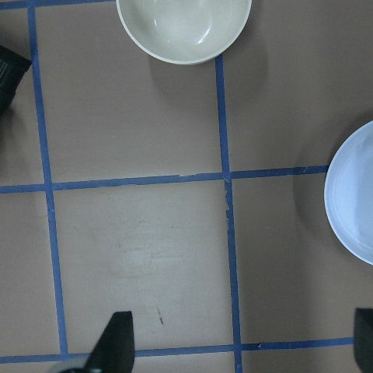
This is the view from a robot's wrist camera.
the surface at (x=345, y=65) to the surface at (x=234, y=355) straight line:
421 mm.
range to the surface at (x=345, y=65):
458 mm.
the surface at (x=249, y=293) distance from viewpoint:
492 mm.
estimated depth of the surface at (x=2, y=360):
528 mm.
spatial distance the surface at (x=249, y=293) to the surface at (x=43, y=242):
292 mm.
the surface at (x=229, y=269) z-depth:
491 mm.
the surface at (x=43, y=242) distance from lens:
510 mm.
